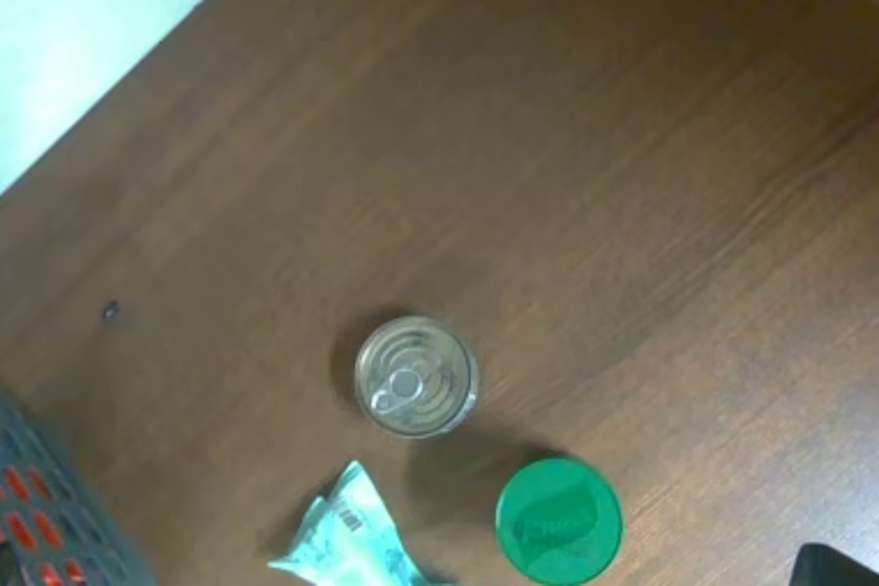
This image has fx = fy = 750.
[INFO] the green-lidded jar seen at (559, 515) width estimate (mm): 64
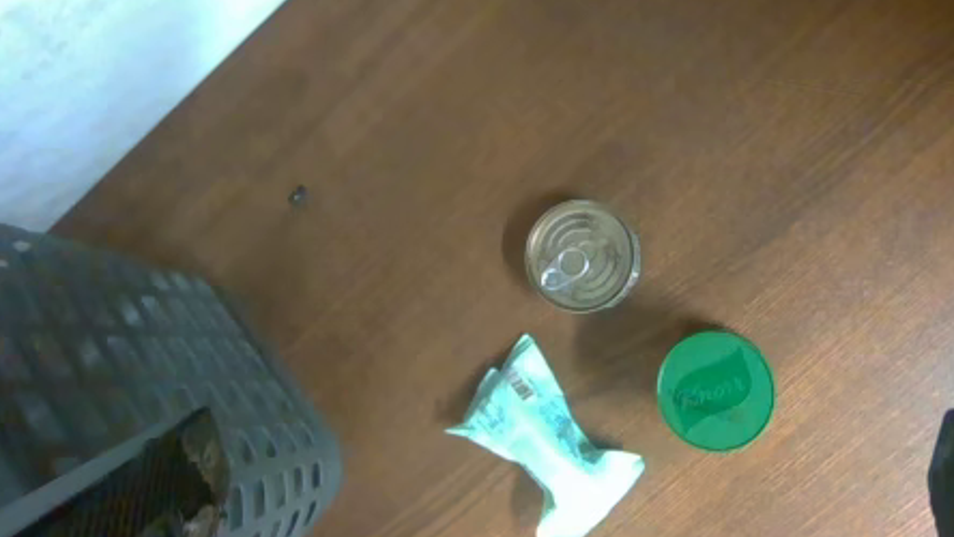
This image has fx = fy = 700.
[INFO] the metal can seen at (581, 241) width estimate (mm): 76
